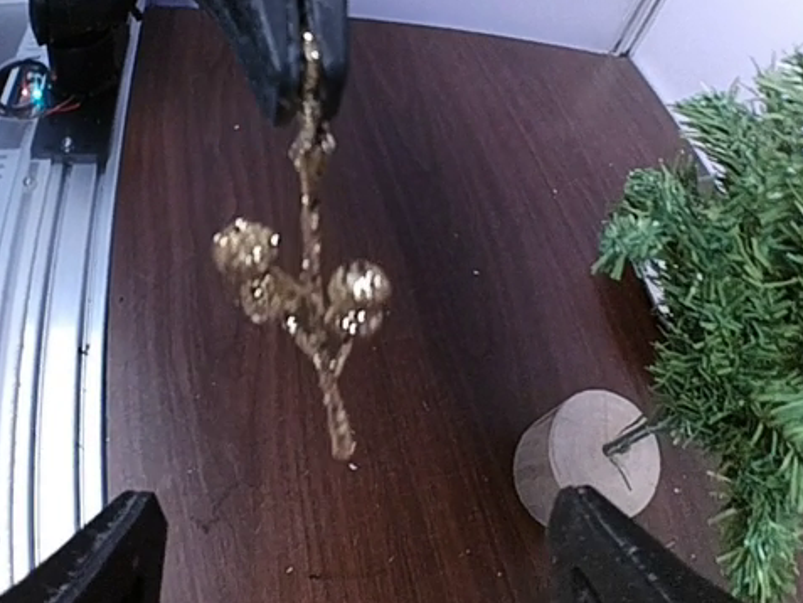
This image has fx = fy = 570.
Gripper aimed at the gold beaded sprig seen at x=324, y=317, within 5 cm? yes
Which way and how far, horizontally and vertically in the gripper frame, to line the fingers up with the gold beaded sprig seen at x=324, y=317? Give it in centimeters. left by 0.6 cm / up by 3.6 cm
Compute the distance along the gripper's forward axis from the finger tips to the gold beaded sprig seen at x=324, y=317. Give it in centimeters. 1.5 cm
